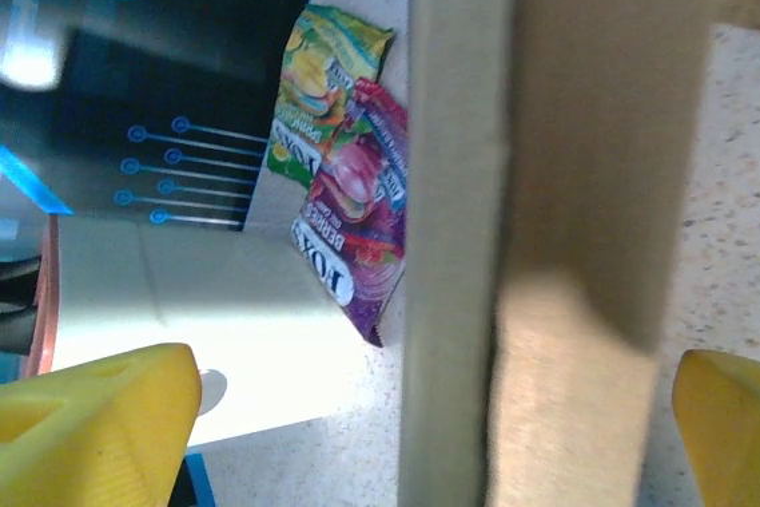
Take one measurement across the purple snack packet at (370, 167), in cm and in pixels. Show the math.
Real span ≈ 15.0 cm
Opposite edges: (333, 296), (391, 97)
Span in pixels = √((391 - 333)² + (296 - 97)²) = 207 px
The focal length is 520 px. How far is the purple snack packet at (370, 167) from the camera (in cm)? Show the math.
Depth = focal length · real span / span in pixels = 520 · 15.0 / 207 = 37.7 cm
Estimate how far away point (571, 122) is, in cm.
8.3
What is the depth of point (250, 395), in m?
0.356
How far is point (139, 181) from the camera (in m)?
0.557
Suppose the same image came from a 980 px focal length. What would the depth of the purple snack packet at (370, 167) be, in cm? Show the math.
Depth = focal length · real span / span in pixels = 980 · 15.0 / 207 = 71.0 cm
